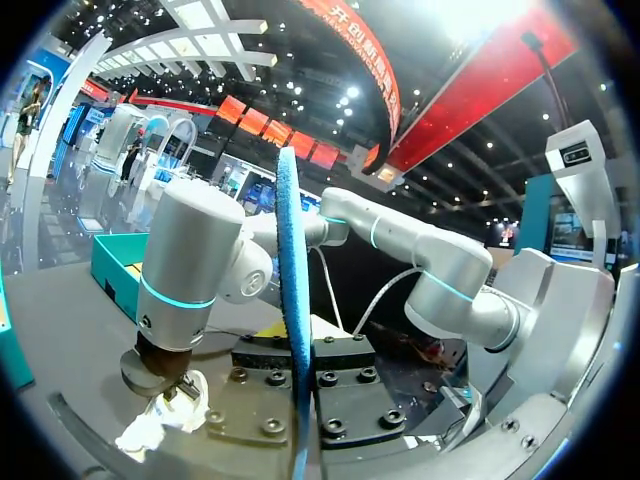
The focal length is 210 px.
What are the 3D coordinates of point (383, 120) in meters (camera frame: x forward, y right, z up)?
(4.661, 1.832, 3.082)

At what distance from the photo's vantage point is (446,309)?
11.48 inches

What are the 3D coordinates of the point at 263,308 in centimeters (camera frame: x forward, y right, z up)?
(94.8, -23.4, -32.7)

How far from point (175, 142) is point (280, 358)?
649.8cm

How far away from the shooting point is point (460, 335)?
30.0 centimetres

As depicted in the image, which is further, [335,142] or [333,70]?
[335,142]

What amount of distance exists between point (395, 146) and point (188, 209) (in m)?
6.756

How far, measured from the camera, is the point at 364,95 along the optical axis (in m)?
4.255

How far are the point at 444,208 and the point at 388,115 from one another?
14.705 feet

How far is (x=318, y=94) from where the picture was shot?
5087mm

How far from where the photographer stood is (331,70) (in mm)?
3928

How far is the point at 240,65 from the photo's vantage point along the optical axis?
409.0 cm

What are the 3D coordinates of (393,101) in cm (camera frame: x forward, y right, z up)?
(397.4, 190.7, 326.0)

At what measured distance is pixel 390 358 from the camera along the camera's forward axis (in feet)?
8.053

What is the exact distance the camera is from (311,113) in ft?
20.134

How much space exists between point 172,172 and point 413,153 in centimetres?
692.0

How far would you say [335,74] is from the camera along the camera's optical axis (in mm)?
4014

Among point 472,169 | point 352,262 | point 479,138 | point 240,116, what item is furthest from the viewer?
point 240,116

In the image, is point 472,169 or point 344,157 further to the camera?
point 344,157

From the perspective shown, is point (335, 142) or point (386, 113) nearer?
point (386, 113)

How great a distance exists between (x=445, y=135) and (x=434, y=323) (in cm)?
562.5

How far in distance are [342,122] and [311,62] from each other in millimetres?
2348

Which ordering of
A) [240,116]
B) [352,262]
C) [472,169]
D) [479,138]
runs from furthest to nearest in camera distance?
[240,116] → [472,169] → [479,138] → [352,262]
